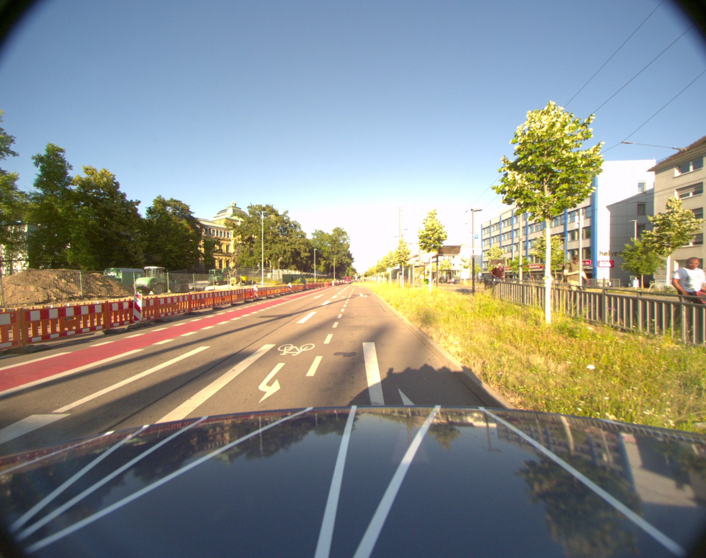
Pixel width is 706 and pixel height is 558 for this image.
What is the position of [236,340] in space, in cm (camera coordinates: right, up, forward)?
(-340, -171, 718)

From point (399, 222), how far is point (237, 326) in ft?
78.0

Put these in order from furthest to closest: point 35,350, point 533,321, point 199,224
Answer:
point 199,224
point 35,350
point 533,321

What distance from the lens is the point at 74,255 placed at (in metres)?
30.3

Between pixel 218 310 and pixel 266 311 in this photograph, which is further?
pixel 218 310

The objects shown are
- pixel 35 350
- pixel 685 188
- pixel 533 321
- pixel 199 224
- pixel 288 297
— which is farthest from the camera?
pixel 199 224

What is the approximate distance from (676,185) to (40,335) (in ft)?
177

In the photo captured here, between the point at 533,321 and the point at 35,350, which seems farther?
the point at 35,350

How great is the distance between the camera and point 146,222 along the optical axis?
4074 centimetres

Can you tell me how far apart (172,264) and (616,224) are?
71.7m

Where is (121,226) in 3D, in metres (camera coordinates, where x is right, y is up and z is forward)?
(-34.29, 8.13, 36.53)

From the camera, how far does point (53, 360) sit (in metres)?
5.95

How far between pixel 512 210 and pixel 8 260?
68157 mm

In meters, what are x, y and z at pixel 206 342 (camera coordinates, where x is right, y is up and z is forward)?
(-4.29, -1.75, 7.20)

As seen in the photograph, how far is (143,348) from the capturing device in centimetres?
667

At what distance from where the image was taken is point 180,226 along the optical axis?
44.6 metres

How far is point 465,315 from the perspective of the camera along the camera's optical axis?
319 inches

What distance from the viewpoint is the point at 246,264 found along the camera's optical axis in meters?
75.9

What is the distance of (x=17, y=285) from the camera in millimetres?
14389

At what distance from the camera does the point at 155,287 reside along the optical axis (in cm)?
2312

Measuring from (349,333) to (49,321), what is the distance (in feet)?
27.5

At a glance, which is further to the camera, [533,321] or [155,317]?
[155,317]

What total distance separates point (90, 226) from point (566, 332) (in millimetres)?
48630
